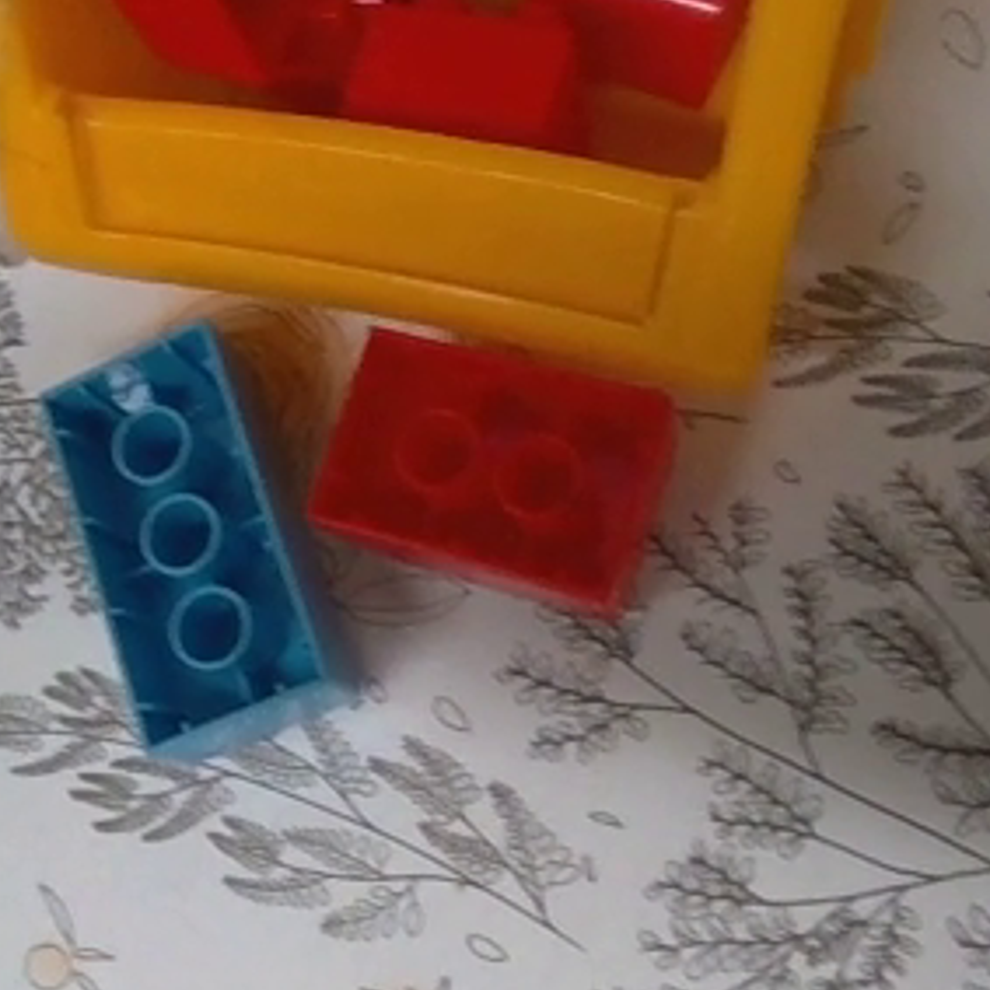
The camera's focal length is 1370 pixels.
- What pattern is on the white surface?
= Line-drawn leafy sprigs
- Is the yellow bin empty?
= No, there are red pieces in it.
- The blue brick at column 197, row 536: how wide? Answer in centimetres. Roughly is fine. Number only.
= 3
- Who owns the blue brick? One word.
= Unknown
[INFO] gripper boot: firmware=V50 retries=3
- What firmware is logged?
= Firmware V50
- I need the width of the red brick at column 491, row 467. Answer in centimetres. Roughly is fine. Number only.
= 3
